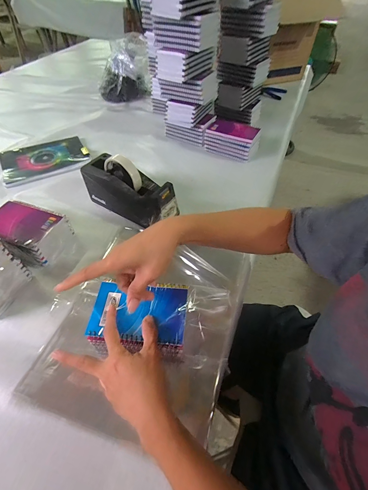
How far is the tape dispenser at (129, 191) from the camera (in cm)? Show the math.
Opposite edges: (83, 165), (176, 215)
Actual size ≈ 22.3 cm
Size in pixels = sqrt((176 - 83)^2 + (215 - 165)^2) = 106 px
Focal length ≈ 250 px
Distance from the camera = focal length * actual size / size in pixels = 250 * 22.3 / 106 = 52.6 cm
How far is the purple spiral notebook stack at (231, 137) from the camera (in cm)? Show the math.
Opposite edges: (204, 133), (258, 146)
Actual size ≈ 15.8 cm
Size in pixels = sqrt((258 - 204)^2 + (146 - 133)^2) = 56 px
Distance from the camera = focal length * actual size / size in pixels = 250 * 15.8 / 56 = 70.5 cm
